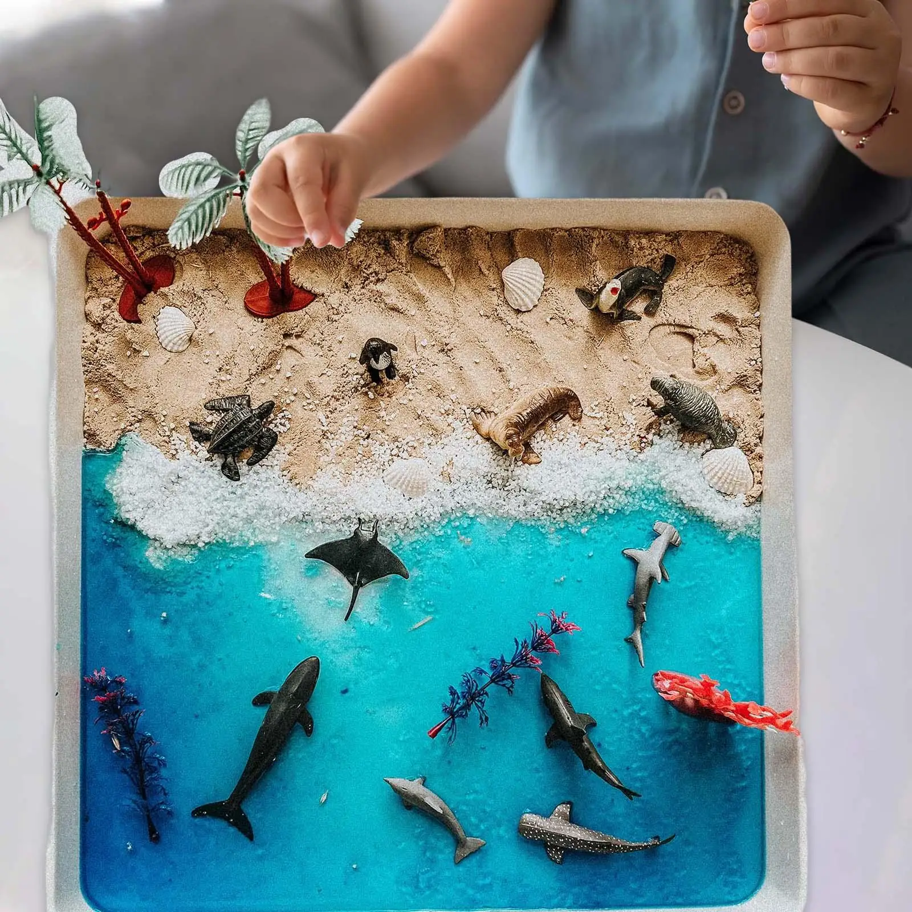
Give me the range from the camera to the walrus figurine at (527, 419). -> ~63.4 cm.
So how far away from us is the purple seaweed sprig at (130, 745) in this picture? -> ~62.2 cm.
Say the depth of the point at (286, 597). -> ~63.6 cm.
What's the depth to the hammerhead shark figurine at (647, 578)? -> ~63.3 cm.
